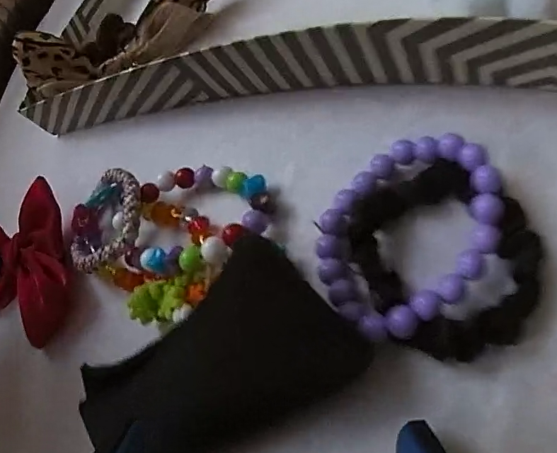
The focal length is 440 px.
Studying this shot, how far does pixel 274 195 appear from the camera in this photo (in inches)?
6.84

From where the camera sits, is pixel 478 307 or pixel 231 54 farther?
pixel 231 54

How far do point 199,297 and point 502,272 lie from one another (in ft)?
0.343

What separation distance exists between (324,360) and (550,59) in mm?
131

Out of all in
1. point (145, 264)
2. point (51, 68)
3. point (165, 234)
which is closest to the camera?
point (145, 264)

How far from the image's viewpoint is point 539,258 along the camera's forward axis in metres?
0.114

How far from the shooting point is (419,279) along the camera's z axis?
0.445 ft

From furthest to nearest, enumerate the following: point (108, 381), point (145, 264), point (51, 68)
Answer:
1. point (51, 68)
2. point (145, 264)
3. point (108, 381)

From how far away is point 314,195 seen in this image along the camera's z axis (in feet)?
0.544

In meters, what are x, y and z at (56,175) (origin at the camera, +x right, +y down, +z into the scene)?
(-0.144, -0.039, 0.259)

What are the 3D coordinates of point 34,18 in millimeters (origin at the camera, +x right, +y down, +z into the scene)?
(-349, -328, 518)

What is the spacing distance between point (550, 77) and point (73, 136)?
0.895 ft

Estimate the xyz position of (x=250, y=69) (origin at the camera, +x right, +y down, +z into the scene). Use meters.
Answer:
(-0.012, -0.070, 0.183)

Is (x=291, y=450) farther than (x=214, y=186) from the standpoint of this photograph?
No

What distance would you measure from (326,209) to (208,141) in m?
0.074

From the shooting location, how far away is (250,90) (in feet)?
0.650

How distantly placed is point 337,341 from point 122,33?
0.822 feet

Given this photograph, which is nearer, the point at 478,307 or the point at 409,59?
the point at 478,307

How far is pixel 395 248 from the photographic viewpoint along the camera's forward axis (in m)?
0.143

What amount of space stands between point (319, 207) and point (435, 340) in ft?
0.223

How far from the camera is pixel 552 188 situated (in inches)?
5.05

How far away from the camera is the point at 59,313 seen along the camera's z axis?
0.192m

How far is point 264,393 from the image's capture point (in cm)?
11.3
